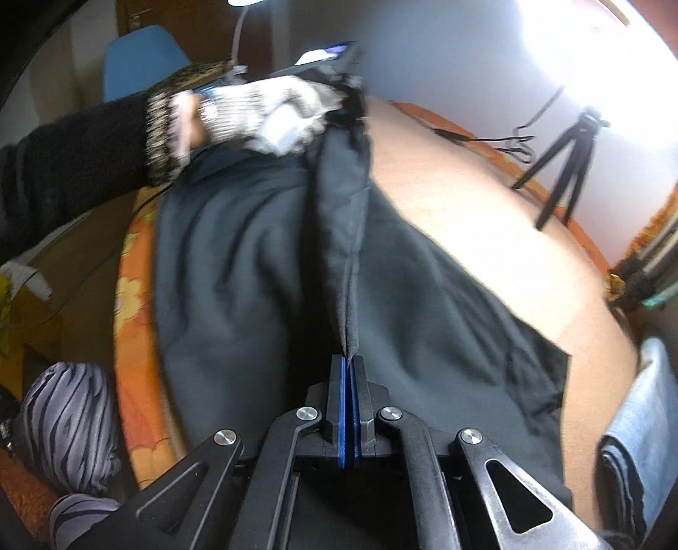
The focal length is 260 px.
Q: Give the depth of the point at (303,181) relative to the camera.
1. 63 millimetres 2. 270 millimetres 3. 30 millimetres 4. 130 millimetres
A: 2
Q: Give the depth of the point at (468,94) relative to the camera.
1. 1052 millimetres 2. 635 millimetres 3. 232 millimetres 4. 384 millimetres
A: 4
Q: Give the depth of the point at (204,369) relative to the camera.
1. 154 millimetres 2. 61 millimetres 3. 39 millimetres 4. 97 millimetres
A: 1
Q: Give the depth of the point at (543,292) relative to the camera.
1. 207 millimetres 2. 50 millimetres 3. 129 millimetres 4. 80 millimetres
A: 1
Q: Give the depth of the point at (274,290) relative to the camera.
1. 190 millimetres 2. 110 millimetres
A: 1
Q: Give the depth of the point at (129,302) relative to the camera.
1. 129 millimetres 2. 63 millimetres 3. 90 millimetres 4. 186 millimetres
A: 4
